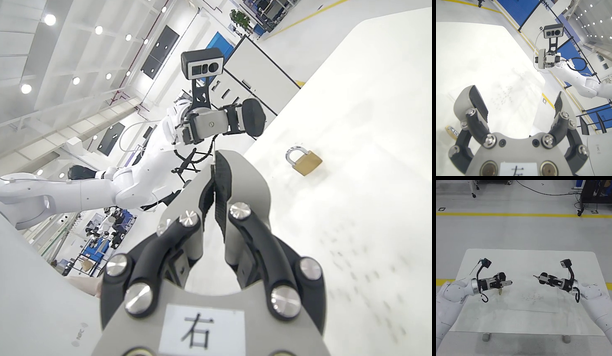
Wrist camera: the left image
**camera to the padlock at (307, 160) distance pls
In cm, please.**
approx. 36.9 centimeters

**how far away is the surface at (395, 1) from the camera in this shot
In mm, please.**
approx. 1573 millimeters

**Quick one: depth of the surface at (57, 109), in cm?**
approx. 443.6 centimeters

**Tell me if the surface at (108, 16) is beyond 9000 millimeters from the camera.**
no

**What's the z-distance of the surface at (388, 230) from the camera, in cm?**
approx. 22.2 centimeters

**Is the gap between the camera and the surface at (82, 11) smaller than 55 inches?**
no

